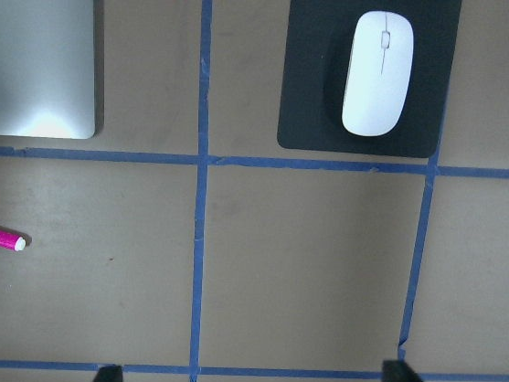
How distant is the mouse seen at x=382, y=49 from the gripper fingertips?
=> 34.5 cm
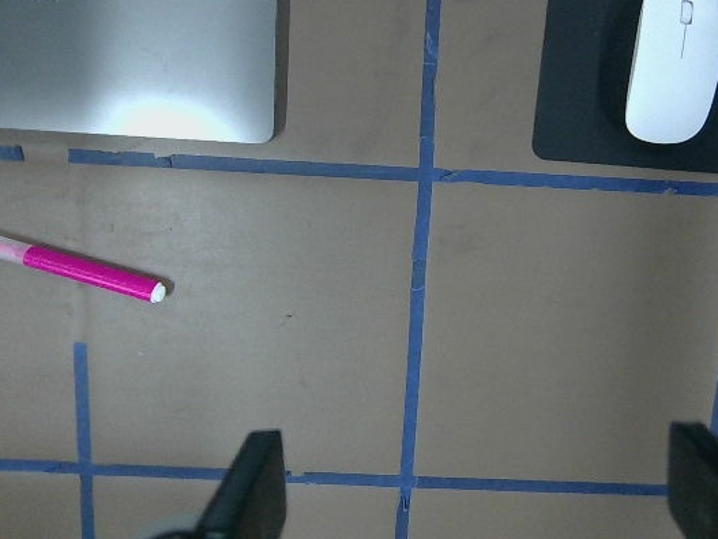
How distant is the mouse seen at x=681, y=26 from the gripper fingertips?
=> 34.8 cm
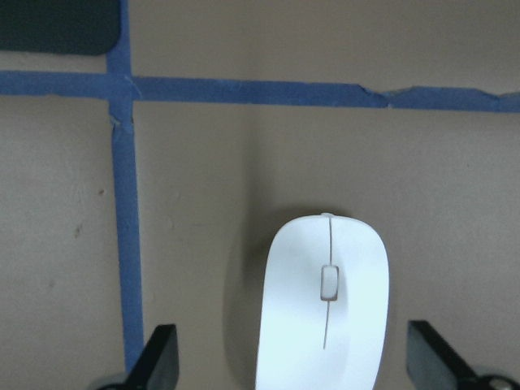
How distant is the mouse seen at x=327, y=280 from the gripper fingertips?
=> 2.7 cm
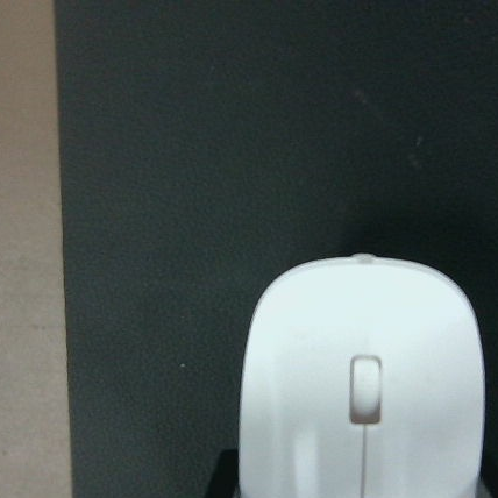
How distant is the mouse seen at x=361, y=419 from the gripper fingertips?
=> 4.2 cm
